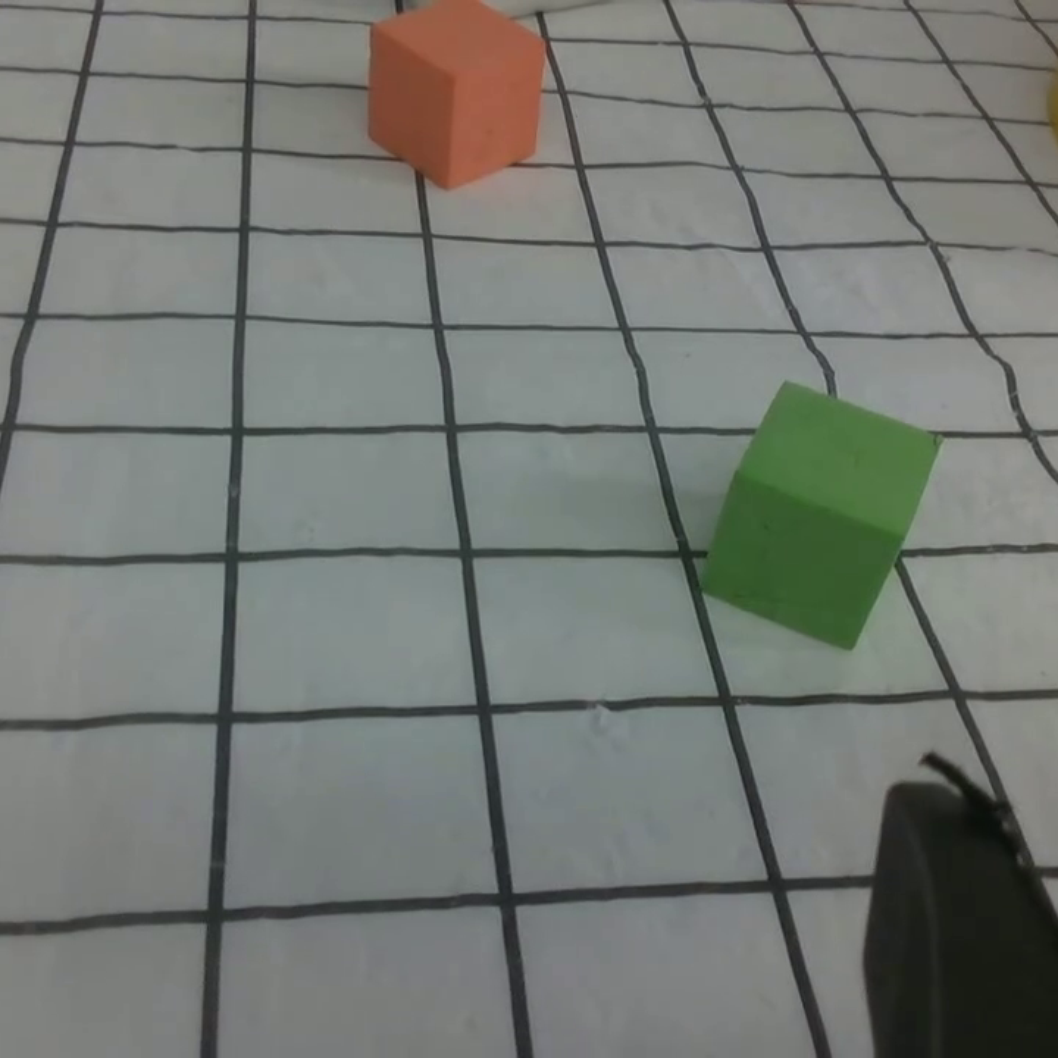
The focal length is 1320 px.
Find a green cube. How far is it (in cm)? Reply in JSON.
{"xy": [835, 465], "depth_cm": 25.7}
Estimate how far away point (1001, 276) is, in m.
0.369
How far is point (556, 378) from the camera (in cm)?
31.6
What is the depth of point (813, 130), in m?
0.414
